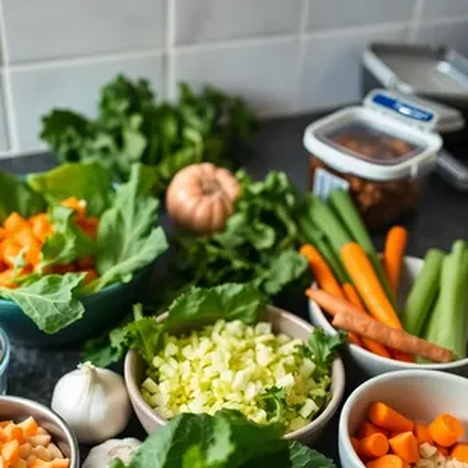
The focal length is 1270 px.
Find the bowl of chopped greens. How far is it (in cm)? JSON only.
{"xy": [233, 363], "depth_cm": 94.5}
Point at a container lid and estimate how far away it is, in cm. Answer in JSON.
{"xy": [377, 139], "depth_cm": 112.9}
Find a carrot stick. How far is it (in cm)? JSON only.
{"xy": [391, 336], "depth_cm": 97.5}
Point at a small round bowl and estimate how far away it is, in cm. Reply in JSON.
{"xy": [277, 327], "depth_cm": 100.3}
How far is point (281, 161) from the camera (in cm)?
125.2
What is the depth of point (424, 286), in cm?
103.3
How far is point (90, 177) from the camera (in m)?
1.08
